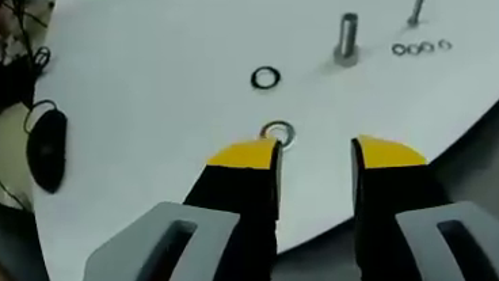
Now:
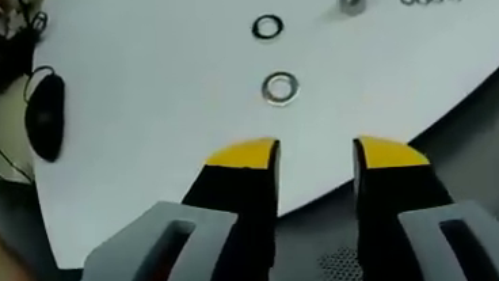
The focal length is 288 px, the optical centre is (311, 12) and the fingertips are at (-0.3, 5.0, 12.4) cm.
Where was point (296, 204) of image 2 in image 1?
[296, 241]
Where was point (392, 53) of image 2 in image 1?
[384, 102]
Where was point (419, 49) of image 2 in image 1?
[410, 98]
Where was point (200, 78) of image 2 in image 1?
[200, 123]
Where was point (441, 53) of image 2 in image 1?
[431, 101]
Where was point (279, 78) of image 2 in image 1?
[276, 127]
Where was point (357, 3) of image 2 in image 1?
[351, 55]
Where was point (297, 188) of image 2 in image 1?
[297, 226]
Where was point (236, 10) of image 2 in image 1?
[235, 60]
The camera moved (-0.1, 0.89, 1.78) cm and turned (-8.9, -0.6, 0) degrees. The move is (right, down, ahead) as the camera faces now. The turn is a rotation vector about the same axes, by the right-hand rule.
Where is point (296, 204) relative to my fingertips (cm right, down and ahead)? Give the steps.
Match in image 1: (296, 241)
Lens distortion: too large to triangulate
Depth ≈ 20.1 cm
Right of the camera ≈ -1.3 cm
Down from the camera ≈ 16.0 cm
From the fingertips = (right, down, depth) - fingertips = (-1.3, 16.0, 20.1) - (-0.3, 5.0, 12.4) = (-1.0, 11.0, 7.7) cm
Between the fingers? no
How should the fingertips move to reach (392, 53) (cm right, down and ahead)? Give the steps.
Match in image 1: (384, 102)
Lens distortion: small
With the camera's turn undone = (384, 102) rotated by (8.9, 0.6, 0) degrees = (385, 55)
Disparity in x = 385 - 392 = -7 px, too small to triangulate
Depth ≈ 29.3 cm
Right of the camera ≈ 8.6 cm
Down from the camera ≈ 4.4 cm
From the fingertips = (right, down, depth) - fingertips = (8.6, 4.4, 29.3) - (-0.3, 5.0, 12.4) = (8.9, -0.6, 16.9) cm
Between the fingers? no
